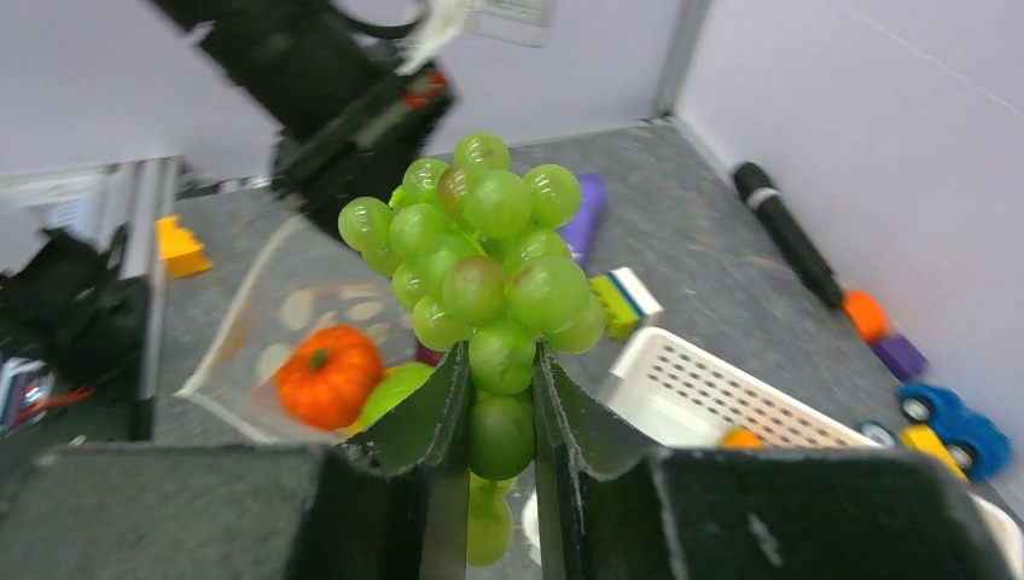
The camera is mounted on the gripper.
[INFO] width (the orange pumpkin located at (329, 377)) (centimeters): 7
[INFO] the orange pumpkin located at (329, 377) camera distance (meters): 0.38
